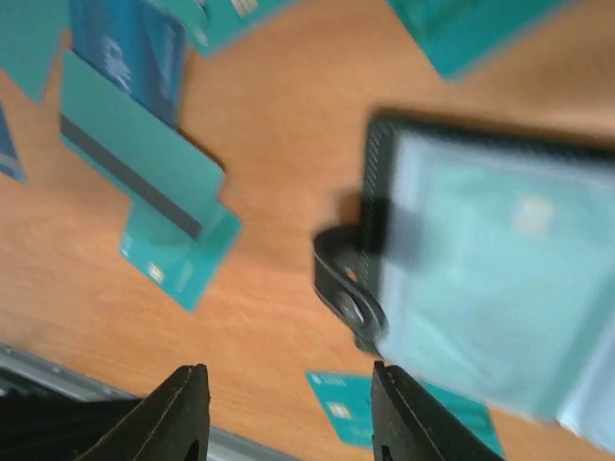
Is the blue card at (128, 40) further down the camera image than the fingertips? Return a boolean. false
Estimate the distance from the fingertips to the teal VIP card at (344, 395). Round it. approximately 5 inches
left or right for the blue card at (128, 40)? left
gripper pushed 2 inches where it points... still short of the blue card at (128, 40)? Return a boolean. true
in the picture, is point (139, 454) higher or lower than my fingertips lower
